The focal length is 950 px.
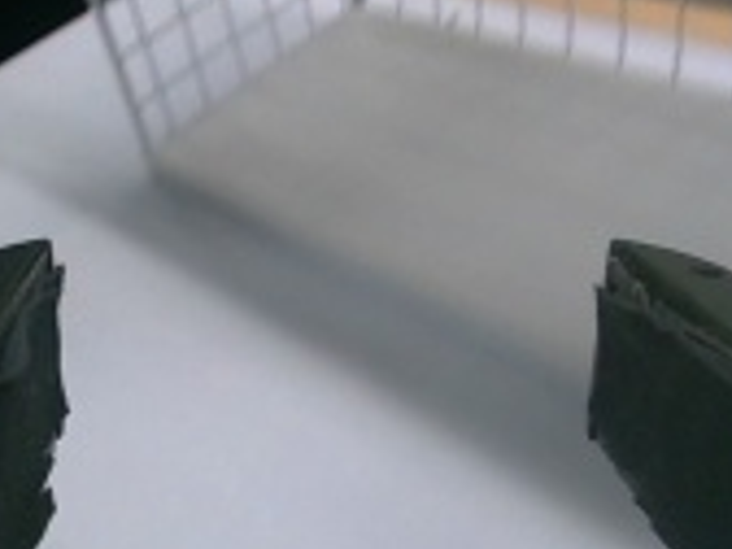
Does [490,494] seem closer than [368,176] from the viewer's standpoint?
Yes

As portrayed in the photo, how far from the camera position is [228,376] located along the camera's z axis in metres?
0.352

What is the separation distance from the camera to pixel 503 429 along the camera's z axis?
12.50 inches

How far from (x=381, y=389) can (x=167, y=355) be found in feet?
0.287

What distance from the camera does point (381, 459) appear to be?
31.6 cm

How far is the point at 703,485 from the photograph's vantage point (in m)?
0.082

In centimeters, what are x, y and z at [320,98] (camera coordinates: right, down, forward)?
(-2.3, -8.4, 45.1)

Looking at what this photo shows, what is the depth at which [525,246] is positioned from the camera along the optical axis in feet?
1.170

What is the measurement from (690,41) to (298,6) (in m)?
0.213

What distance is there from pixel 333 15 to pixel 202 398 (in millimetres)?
260

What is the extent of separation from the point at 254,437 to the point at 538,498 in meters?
0.097

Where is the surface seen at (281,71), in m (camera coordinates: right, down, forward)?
(-0.044, -0.103, 0.478)

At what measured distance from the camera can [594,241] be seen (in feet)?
1.157

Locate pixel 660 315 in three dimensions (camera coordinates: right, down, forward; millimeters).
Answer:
(26, 4, 88)

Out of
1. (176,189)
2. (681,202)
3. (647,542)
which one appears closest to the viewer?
(647,542)

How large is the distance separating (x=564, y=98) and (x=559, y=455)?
0.174 m

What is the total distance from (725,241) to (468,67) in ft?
0.505

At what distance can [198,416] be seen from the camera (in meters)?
0.340

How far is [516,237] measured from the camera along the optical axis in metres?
0.361

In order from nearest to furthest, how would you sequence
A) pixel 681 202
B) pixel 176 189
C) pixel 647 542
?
pixel 647 542 < pixel 681 202 < pixel 176 189

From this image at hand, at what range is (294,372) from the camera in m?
0.348

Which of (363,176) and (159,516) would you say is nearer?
(159,516)

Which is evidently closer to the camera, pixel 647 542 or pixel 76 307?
pixel 647 542
